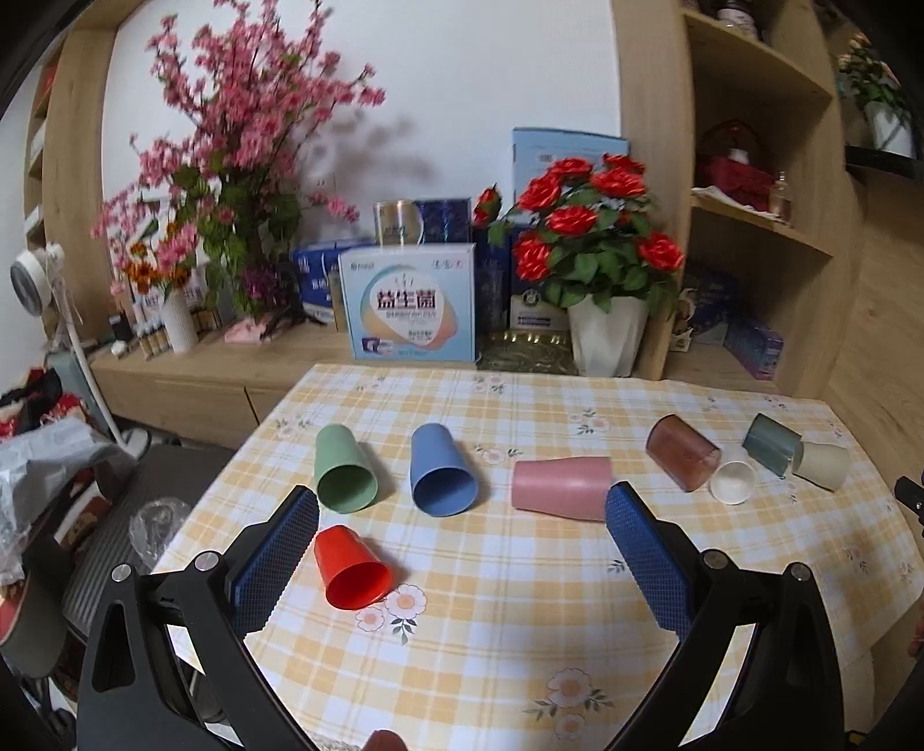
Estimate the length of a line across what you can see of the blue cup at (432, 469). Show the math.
Real size ≈ 10.7 cm
Edges: (413, 433), (457, 513)
Size in pixels = sqrt((457 - 413)^2 + (513 - 433)^2) = 91 px
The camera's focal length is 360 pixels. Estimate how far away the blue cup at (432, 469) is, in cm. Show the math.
Distance = focal length * real size / size in pixels = 360 * 10.7 / 91 = 42.3 cm
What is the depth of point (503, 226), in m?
0.543
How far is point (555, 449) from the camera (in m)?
0.465
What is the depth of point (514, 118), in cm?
68.0
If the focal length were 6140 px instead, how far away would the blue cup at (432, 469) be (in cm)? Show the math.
Distance = focal length * real size / size in pixels = 6140 * 10.7 / 91 = 722.0 cm
